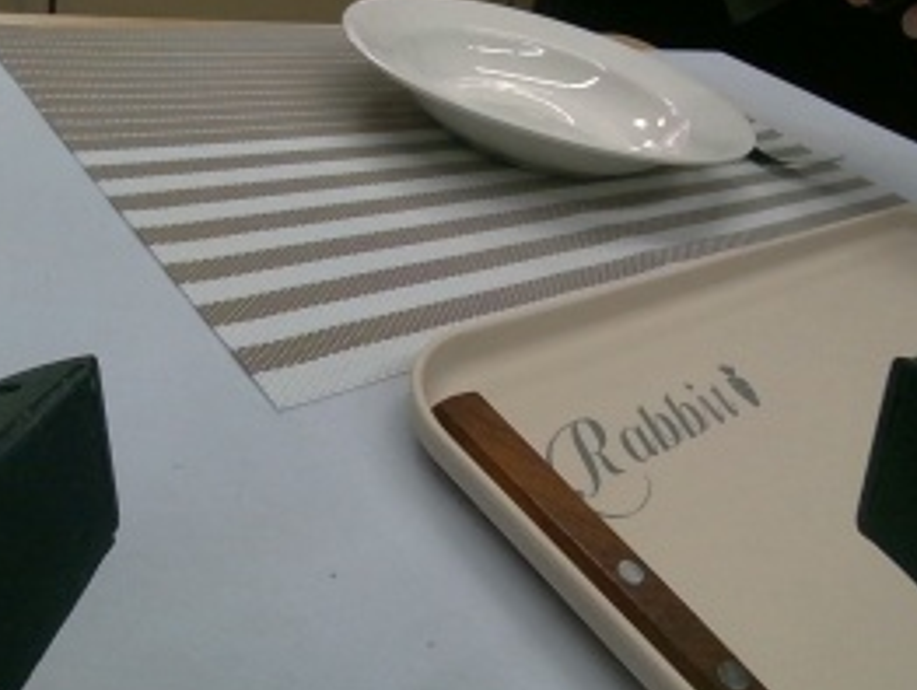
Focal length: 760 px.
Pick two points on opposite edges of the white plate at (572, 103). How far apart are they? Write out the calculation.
Actual span ≈ 19.2 cm
Opposite edges: (346, 33), (744, 156)
Apparent span = √((744 - 346)² + (156 - 33)²) = 417 px
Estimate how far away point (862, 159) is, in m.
0.524
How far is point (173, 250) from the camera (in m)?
0.245
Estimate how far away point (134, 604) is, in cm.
14.8
